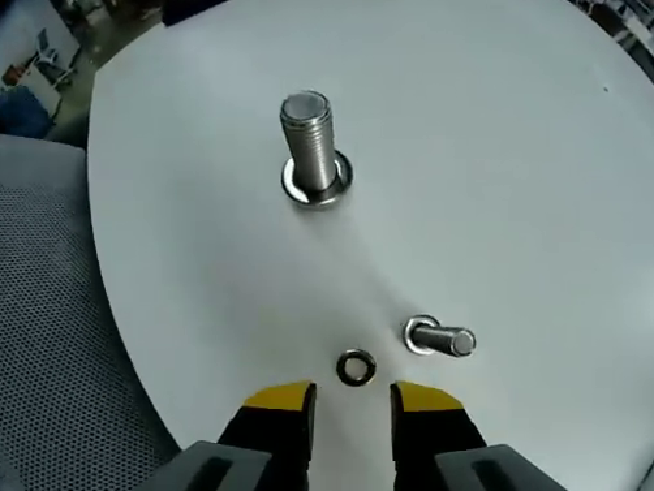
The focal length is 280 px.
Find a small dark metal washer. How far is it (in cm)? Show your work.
Position in the image: (353, 354)
Edges: (336, 367), (375, 367)
Span in pixels = 375 - 336 = 39 px
True span ≈ 2.0 cm
Distance from the camera = focal length · true span / span in pixels = 280 · 2.0 / 39 = 14.4 cm
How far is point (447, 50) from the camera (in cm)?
18.2
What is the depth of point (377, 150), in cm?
15.6
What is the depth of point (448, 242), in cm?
14.4
